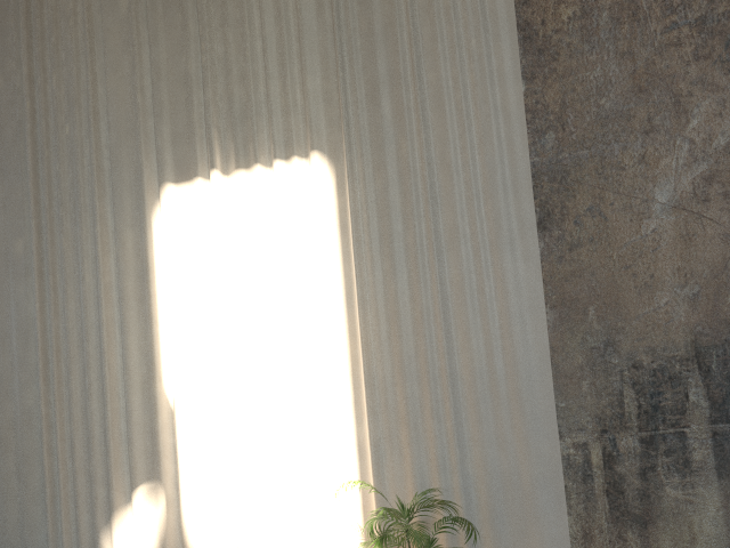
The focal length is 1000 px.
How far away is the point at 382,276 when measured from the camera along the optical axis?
29.3 feet

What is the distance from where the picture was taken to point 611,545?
797cm

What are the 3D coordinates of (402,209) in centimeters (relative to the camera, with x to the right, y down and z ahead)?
(32, -55, 896)

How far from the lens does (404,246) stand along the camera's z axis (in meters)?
8.88

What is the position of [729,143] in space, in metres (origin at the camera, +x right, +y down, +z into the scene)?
(2.87, -1.01, 8.20)

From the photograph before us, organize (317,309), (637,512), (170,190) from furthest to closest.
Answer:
(170,190) > (317,309) > (637,512)

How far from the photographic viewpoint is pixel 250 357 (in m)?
9.25

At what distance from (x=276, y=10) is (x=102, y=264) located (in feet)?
9.66

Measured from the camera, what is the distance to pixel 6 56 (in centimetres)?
1086

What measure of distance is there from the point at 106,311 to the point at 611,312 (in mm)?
4845

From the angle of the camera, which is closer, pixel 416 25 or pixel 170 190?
pixel 416 25

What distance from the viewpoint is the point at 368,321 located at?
8888 mm

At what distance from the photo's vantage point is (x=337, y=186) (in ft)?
30.3

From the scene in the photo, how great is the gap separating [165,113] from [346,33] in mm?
1941

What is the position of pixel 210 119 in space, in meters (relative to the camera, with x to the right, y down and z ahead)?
(-1.47, -1.45, 9.72)

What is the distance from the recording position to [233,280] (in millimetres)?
9481

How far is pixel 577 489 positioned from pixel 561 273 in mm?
1798

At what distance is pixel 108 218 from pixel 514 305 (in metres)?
4.26

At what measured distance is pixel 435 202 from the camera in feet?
29.0

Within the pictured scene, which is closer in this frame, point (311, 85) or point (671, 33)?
point (671, 33)

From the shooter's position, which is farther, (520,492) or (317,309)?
(317,309)

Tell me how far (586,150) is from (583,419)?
2239 millimetres

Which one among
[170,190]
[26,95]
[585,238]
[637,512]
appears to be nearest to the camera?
[637,512]
